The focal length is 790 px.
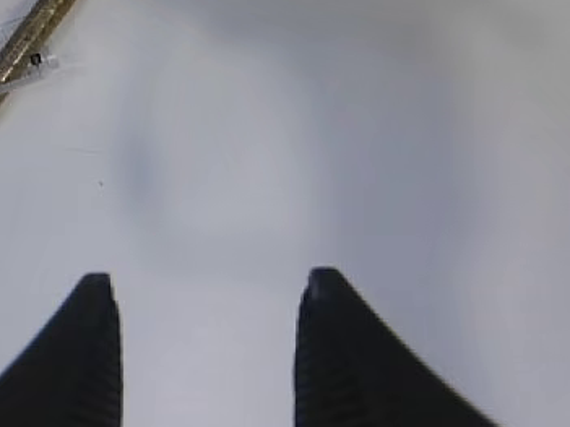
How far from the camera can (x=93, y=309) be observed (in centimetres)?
10.3

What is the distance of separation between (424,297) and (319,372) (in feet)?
0.967

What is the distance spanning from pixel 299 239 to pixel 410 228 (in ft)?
0.173

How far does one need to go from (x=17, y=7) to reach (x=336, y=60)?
6.35 inches

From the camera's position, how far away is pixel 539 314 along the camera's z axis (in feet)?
1.294

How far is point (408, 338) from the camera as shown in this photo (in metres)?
0.393

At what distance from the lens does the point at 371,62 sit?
15.23 inches

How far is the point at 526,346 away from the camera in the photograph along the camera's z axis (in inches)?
15.55

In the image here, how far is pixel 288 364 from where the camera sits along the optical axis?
0.393 metres

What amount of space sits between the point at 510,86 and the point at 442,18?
4.6 cm

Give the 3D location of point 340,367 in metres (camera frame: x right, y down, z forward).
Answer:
(0.006, 0.017, 0.094)

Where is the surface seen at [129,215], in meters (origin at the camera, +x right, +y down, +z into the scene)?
(-0.076, 0.001, 0.387)

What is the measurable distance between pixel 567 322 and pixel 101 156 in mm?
234

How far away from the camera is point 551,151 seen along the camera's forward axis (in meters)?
0.391

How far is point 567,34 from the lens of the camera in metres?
0.389

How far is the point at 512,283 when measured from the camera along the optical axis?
1.291 ft

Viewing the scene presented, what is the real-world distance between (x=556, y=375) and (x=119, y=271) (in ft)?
0.690

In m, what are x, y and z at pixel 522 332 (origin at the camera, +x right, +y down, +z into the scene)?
(0.110, 0.054, 0.395)
